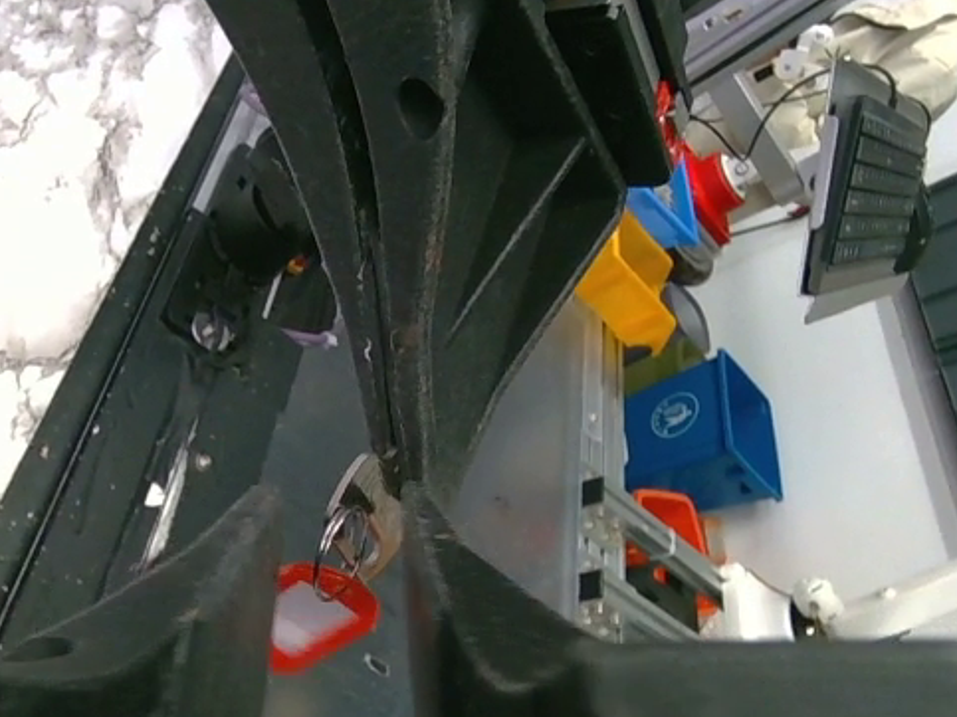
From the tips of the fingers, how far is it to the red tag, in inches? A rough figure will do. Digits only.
1
